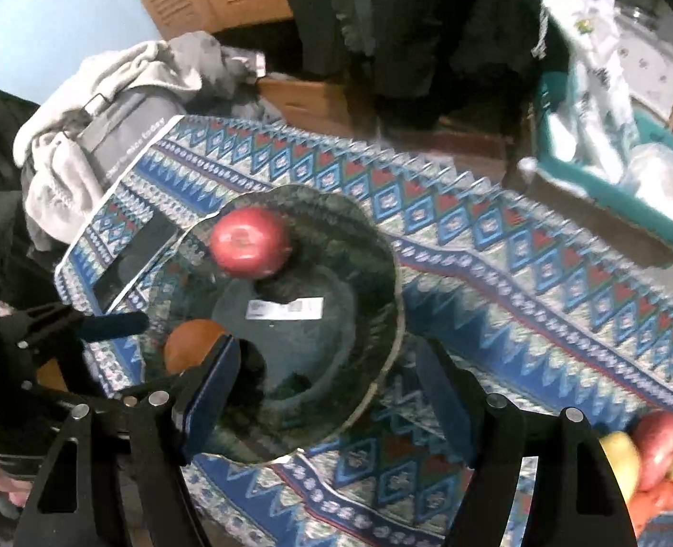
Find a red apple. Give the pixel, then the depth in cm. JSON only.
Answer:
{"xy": [249, 243], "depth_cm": 23.7}

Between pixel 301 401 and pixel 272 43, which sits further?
pixel 272 43

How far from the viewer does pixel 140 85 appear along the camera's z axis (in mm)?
364

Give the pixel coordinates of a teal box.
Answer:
(626, 171)

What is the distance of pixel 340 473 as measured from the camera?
0.549 feet

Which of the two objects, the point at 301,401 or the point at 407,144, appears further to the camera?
the point at 407,144

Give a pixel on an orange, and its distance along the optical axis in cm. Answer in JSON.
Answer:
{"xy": [191, 343], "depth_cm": 20.7}

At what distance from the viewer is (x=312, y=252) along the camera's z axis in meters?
0.269

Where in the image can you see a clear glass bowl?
(395, 302)

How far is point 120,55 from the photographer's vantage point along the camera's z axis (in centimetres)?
34.0

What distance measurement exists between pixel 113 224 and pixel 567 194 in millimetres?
686

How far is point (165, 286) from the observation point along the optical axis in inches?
11.10

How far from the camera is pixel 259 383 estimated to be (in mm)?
236

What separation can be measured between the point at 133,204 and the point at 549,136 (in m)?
0.631

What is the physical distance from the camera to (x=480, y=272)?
20.9cm

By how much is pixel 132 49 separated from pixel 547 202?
2.614 feet

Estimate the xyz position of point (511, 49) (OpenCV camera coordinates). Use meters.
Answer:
(0.281, -0.346, 0.300)

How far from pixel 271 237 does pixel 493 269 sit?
0.183 meters

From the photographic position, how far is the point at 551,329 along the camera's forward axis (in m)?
0.193

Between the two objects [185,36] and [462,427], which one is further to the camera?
[185,36]

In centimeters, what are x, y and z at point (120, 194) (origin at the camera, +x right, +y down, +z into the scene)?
(-37.1, -13.3, 39.4)

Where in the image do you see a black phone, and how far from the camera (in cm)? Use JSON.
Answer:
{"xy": [134, 252], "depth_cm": 33.5}
